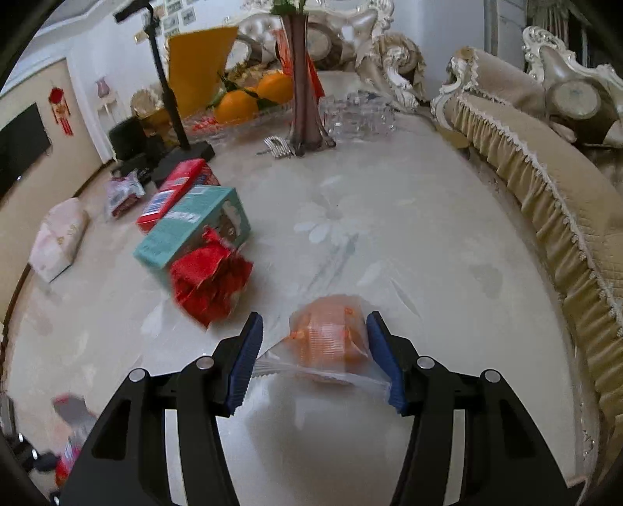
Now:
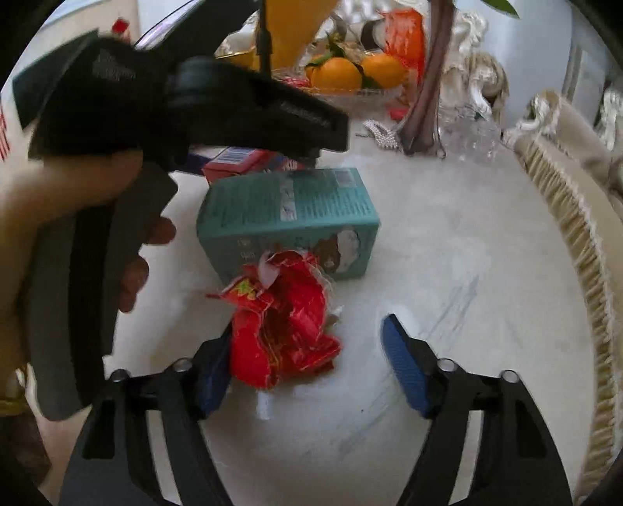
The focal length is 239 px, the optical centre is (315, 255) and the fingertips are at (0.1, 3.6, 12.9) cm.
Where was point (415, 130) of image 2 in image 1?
[301, 133]
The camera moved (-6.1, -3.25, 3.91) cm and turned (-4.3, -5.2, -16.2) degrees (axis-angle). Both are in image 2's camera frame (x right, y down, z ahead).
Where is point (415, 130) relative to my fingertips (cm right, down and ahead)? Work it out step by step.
Match in image 1: (301, 133)
Lens distortion: too large to triangulate
Depth by eye ≈ 25.2 cm
Right of the camera ≈ 12.5 cm
Down from the camera ≈ -15.8 cm
From the fingertips = (right, down, depth) - fingertips = (12.5, -15.8, 25.2) - (0.1, 3.6, 12.9) = (12.4, -19.4, 12.3) cm
Between the fingers? no
